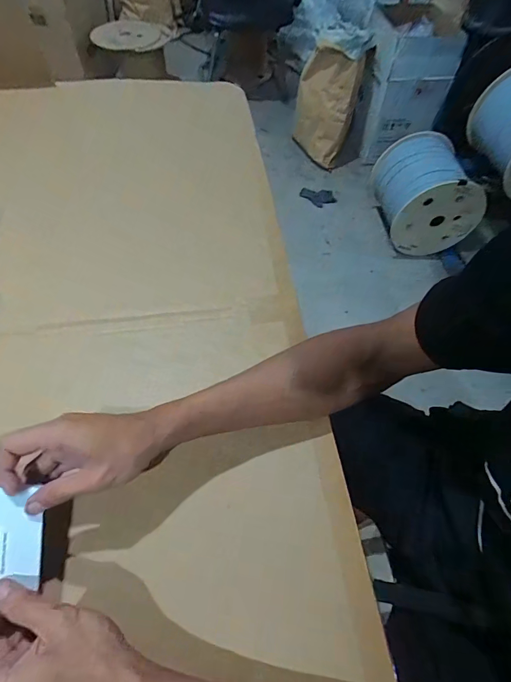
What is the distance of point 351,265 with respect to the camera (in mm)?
1552

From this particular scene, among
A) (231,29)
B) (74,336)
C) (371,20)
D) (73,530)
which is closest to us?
(73,530)

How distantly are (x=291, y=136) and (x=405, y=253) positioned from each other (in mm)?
764

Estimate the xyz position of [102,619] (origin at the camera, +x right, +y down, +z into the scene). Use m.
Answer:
(-0.113, 0.206, 0.290)

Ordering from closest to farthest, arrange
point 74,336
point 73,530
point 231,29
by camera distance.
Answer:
point 73,530
point 74,336
point 231,29

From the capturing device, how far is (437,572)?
0.429 metres

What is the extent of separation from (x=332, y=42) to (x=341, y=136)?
36.3 centimetres

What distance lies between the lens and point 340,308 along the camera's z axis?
1.523 metres

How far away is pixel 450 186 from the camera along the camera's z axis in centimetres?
136.4

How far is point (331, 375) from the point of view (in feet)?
1.324

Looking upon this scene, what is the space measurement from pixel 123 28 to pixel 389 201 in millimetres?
1528

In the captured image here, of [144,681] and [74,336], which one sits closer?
[144,681]

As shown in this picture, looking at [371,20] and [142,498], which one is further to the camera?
[371,20]

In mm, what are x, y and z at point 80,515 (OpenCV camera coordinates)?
(-170, 170, 383)

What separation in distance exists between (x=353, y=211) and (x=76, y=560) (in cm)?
166.9

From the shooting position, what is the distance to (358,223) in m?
1.683

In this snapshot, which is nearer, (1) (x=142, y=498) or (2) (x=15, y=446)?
(2) (x=15, y=446)

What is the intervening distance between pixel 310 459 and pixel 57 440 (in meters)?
0.245

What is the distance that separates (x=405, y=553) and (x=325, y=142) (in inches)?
72.26

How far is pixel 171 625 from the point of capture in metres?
0.337

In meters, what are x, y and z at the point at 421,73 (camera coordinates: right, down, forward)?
(0.704, -1.134, 1.665)

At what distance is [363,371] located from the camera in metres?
0.411

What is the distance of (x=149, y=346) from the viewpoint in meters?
0.499
